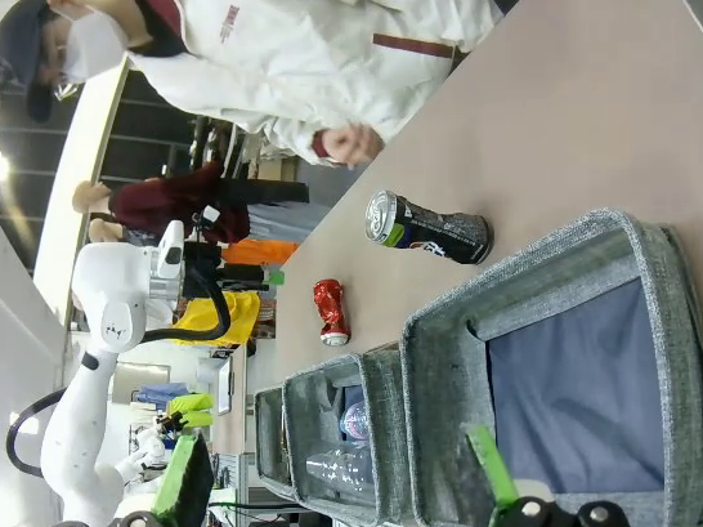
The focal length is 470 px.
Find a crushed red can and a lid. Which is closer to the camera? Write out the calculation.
Crushed red can: pixel (327, 293), depth ~ 85.6 cm
Lid: pixel (381, 206), depth ~ 46.3 cm
Compare the depths: 46.3 < 85.6
Closer to the camera: lid
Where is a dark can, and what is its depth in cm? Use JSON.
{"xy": [459, 237], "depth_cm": 47.1}
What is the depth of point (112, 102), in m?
5.235
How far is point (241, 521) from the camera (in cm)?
222.4
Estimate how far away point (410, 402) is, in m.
0.460
